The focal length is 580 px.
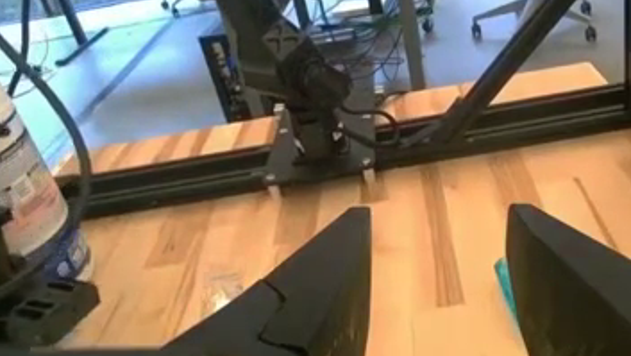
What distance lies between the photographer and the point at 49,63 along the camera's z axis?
14.958 ft

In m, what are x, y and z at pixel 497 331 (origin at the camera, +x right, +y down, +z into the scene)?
(0.136, 0.114, 0.426)

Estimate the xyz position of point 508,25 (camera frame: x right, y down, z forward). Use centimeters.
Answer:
(108.9, -85.5, 310.3)

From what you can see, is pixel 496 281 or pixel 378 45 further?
pixel 378 45

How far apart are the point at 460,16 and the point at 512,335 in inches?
127.31

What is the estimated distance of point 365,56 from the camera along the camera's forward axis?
2.75 meters

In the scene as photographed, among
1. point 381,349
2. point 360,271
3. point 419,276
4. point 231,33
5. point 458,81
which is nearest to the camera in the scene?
point 360,271

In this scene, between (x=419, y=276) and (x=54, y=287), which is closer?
(x=54, y=287)

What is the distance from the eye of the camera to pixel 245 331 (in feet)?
0.21

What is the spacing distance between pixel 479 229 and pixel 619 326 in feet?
1.56

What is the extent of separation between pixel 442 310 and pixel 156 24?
490.9 centimetres

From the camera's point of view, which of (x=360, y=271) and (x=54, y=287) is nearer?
(x=360, y=271)

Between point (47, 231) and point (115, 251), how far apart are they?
0.321 ft

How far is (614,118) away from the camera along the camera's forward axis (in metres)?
0.59

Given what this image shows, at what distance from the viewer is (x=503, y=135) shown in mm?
617

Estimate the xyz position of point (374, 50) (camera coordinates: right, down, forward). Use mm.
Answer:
(293, -622, 2788)

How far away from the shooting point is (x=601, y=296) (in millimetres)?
67

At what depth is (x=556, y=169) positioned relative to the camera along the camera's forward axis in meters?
0.57

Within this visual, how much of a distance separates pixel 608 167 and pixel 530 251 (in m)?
0.53

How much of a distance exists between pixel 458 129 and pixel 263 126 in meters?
0.30

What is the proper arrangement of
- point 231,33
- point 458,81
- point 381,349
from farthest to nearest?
point 458,81
point 231,33
point 381,349

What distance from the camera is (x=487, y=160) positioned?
2.016 feet

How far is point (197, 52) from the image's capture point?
4.03 m
